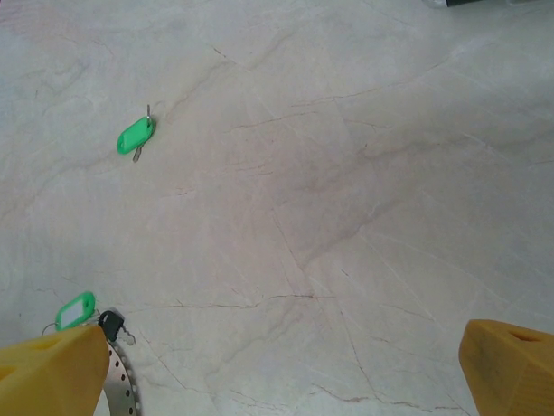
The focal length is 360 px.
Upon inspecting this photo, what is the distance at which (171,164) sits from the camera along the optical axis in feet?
0.91

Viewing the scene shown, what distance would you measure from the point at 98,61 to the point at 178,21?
0.12m

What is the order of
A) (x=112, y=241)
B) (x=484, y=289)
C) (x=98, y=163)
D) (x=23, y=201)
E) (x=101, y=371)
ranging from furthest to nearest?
(x=23, y=201) → (x=98, y=163) → (x=112, y=241) → (x=484, y=289) → (x=101, y=371)

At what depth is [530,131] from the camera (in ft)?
0.52

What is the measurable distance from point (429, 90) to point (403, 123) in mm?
21

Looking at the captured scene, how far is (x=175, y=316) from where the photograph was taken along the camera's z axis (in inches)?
9.49

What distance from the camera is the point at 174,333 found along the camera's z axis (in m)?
0.24

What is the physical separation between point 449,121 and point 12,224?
0.44 metres

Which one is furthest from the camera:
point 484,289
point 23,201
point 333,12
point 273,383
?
point 23,201

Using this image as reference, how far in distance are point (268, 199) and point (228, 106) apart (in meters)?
0.08

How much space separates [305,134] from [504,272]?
12.8cm

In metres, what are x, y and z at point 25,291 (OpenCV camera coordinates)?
(-0.248, 0.082, 0.346)

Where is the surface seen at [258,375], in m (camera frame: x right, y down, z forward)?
(-0.010, 0.095, 0.201)

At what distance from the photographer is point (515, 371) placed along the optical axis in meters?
0.07

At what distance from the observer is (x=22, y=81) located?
46.1 centimetres

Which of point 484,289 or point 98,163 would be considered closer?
point 484,289

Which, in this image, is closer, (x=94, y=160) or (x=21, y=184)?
(x=94, y=160)

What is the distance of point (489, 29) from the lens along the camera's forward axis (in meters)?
0.18

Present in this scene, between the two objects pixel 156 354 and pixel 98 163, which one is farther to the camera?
pixel 98 163

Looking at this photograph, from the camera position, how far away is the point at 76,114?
0.37 metres

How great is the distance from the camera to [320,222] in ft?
0.66

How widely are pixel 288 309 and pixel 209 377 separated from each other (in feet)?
0.23

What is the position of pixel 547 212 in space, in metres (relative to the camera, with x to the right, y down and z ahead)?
(0.114, 0.002, 0.149)
